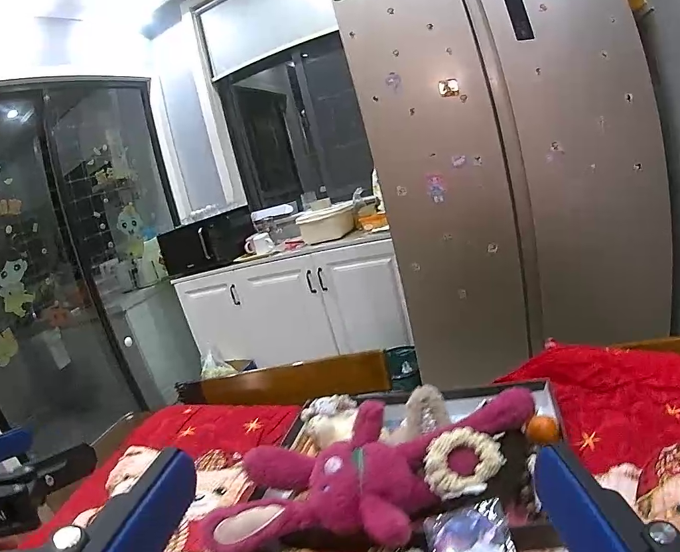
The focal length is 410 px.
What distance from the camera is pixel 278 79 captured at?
2167mm

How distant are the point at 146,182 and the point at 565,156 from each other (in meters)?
2.24

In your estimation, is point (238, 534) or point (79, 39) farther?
point (79, 39)

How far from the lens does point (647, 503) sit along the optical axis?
23.9cm

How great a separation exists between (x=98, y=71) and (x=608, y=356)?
100.29 inches

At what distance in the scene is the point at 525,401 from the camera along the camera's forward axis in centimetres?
32.6

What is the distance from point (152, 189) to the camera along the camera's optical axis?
233.3 cm

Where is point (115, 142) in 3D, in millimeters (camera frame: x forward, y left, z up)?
(2038, 1307, 816)

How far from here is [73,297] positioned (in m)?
1.69

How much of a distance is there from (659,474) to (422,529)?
9.32 inches

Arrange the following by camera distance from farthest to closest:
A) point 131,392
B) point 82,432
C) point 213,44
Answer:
point 213,44, point 131,392, point 82,432

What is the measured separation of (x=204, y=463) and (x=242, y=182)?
6.889 feet

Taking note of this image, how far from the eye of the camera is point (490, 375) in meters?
1.29

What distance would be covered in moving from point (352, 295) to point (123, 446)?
4.411 ft

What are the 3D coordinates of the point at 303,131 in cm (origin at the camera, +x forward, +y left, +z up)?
(220.4, 21.2, 82.0)

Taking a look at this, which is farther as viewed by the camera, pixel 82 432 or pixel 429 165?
pixel 82 432

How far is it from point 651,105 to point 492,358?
38.59 inches

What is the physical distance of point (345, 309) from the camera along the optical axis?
187.5 cm

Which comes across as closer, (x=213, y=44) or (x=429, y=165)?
(x=429, y=165)

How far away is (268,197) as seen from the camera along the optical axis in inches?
94.96

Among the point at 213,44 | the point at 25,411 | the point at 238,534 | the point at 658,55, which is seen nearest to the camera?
the point at 238,534

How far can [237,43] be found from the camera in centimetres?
207.1

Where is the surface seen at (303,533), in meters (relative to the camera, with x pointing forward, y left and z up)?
(0.310, 0.036, -0.227)
